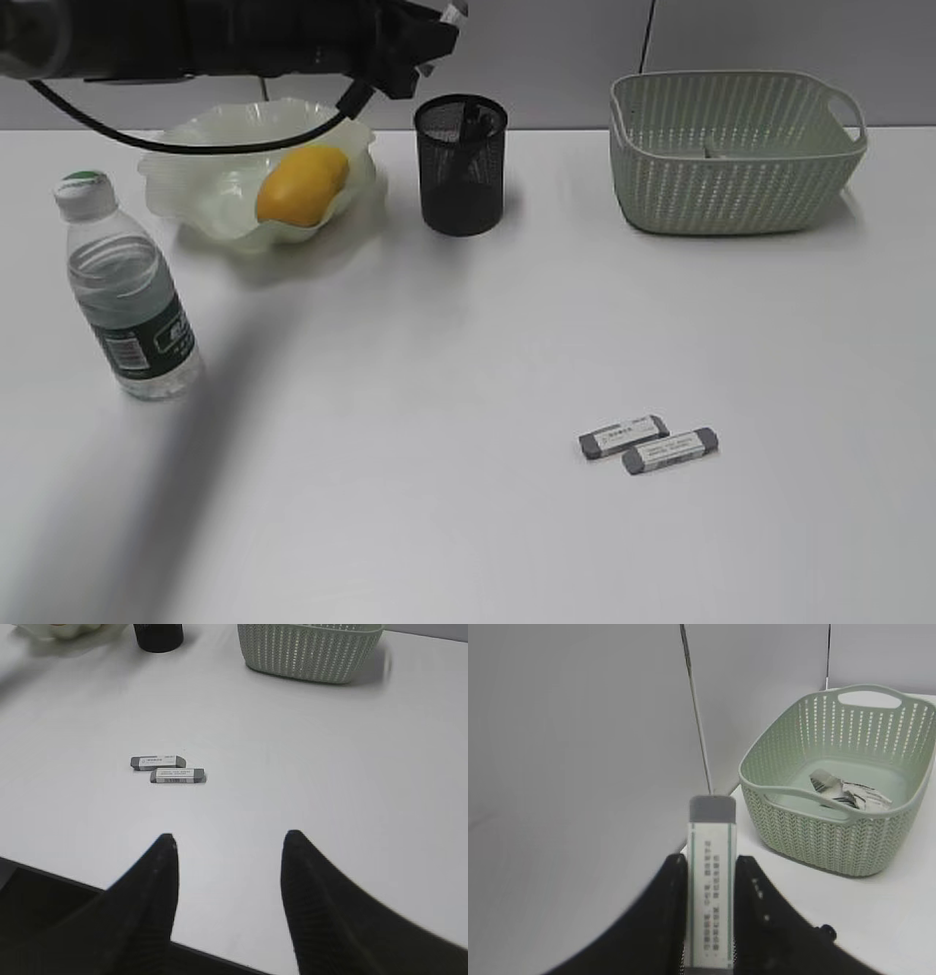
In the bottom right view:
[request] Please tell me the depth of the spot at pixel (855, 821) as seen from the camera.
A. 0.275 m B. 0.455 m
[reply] A. 0.275 m
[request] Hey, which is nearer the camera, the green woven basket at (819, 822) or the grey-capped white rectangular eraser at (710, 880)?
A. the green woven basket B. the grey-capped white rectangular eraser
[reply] B. the grey-capped white rectangular eraser
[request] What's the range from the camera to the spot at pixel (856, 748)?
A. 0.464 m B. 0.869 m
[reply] A. 0.464 m
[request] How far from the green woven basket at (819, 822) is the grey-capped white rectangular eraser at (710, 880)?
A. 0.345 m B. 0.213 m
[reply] B. 0.213 m
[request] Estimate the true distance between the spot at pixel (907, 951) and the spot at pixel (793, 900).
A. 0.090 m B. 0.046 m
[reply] A. 0.090 m
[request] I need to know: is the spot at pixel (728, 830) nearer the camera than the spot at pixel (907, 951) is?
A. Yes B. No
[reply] A. Yes
